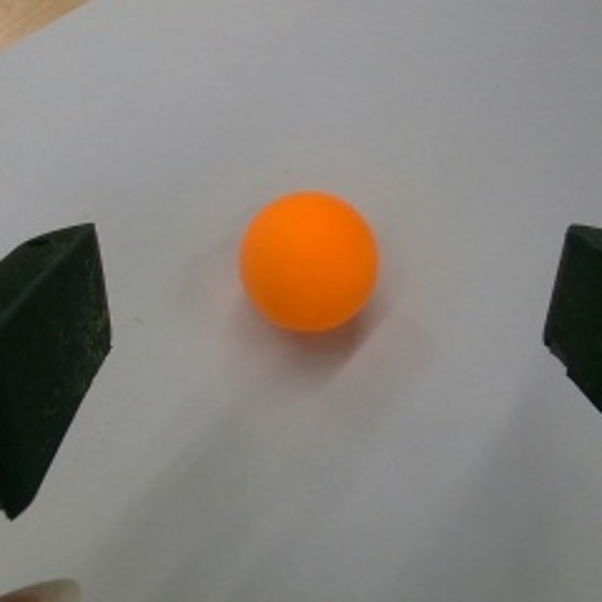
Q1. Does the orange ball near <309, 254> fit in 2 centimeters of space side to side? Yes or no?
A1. No

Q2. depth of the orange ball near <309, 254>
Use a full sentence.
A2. The camera is separated from the orange ball near <309, 254> by 0.140 meters.

